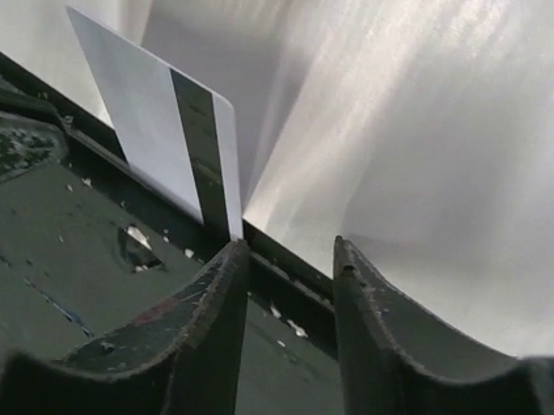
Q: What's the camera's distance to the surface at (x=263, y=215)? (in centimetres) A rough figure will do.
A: Roughly 16 centimetres.
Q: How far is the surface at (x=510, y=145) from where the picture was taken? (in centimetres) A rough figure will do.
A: Roughly 12 centimetres.
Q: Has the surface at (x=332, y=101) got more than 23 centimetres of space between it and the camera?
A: Nope.
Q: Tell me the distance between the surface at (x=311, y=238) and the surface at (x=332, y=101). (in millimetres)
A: Roughly 43 millimetres.
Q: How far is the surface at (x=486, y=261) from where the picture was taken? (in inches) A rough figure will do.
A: Roughly 5 inches.
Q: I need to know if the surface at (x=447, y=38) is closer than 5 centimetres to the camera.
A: Nope.
